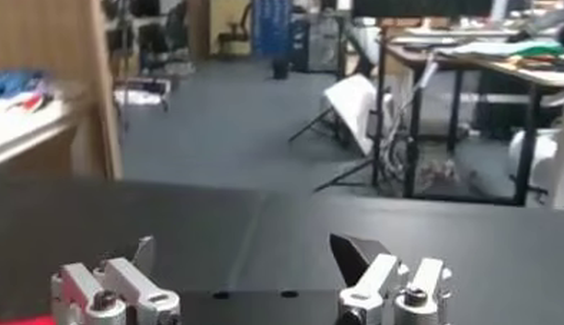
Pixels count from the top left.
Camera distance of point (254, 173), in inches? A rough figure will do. I'd say 112 inches.
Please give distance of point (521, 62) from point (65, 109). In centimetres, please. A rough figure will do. Straight line: 137 centimetres.
